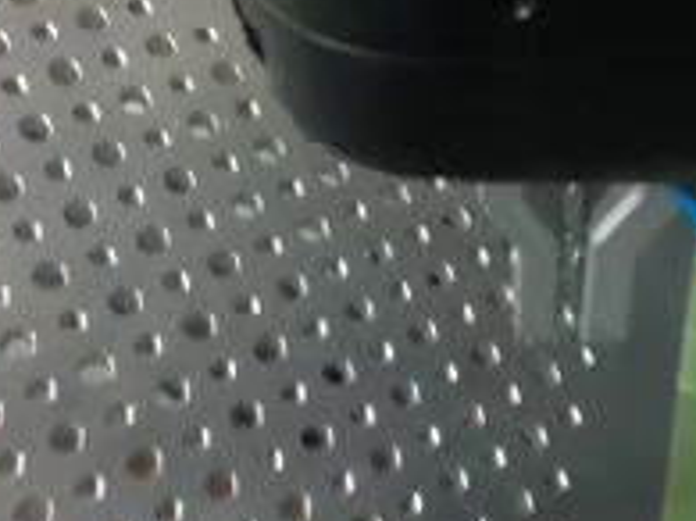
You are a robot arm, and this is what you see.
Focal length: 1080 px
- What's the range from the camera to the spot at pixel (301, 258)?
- 31.7 cm.
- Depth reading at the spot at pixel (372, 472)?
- 29.9 cm.
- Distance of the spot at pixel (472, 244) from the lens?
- 33.1 cm.
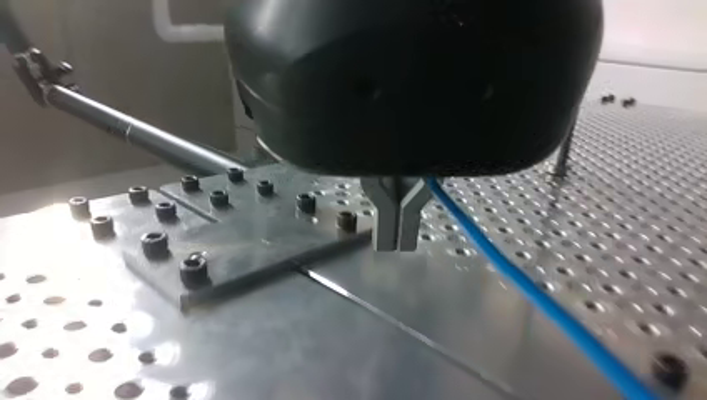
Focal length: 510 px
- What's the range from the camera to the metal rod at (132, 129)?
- 52.6 cm.
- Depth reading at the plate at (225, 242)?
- 22.0 cm.
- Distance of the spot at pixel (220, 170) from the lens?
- 42.7 cm.
